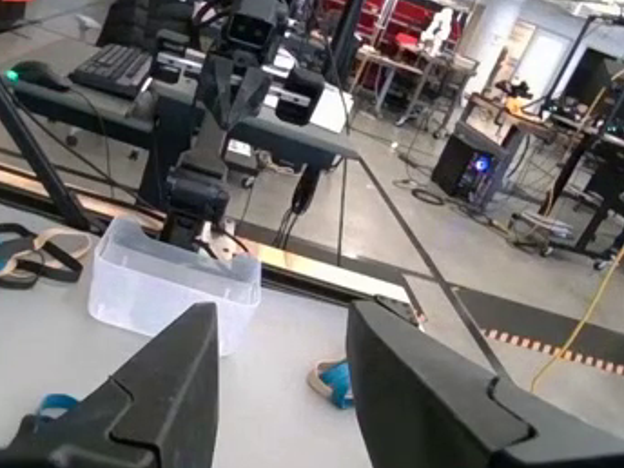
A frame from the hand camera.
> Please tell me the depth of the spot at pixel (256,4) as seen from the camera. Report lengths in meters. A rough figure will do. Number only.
0.60
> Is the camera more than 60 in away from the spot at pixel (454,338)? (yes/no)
Yes.
